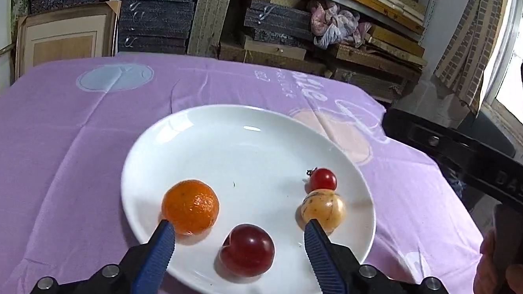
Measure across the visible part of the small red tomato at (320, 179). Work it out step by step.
True size ≈ 3.1 cm
Edge pixels: (308, 180), (336, 178)
Apparent size = √((336 − 308)² + (180 − 178)²) = 28 px
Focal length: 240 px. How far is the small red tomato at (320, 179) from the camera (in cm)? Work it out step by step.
Distance = focal length × true size ÷ apparent size = 240 × 3.1 ÷ 28 = 26.6 cm
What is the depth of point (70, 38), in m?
0.878
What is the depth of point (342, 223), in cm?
23.4
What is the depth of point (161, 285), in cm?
16.7
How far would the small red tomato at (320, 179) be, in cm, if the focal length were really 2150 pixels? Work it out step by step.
Distance = focal length × true size ÷ apparent size = 2150 × 3.1 ÷ 28 = 238.0 cm
